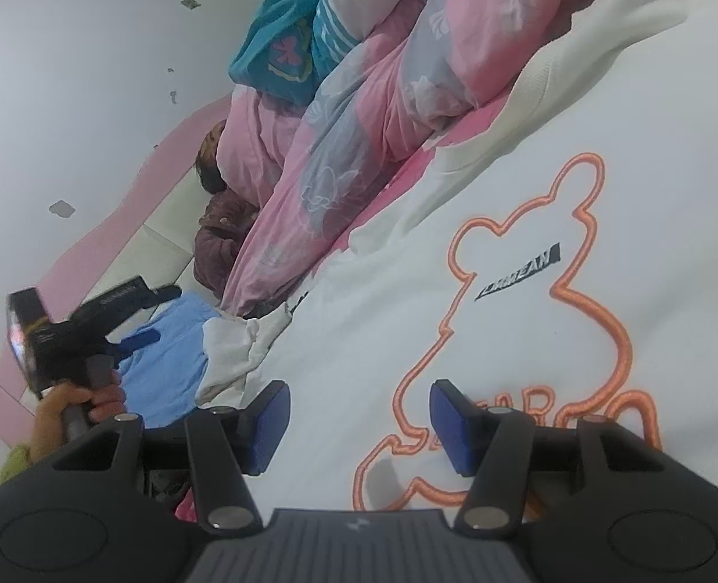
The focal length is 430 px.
Guess how far the spot at pixel column 591, row 256 is from the lens. Give it in millimetres.
=> 144 mm
How far back from the lens is the spot at pixel column 258, row 130? Give it in millimetres.
=> 916 mm
what's the real distance the spot at pixel column 514, row 306 to the spot at pixel column 382, row 417
Give it in millimetres.
=> 86 mm
camera to the spot at pixel column 277, row 127 distance pls
Give it in millimetres.
=> 884 mm
please estimate depth for the spot at pixel column 382, row 417
Give it in millimetres.
=> 210 mm
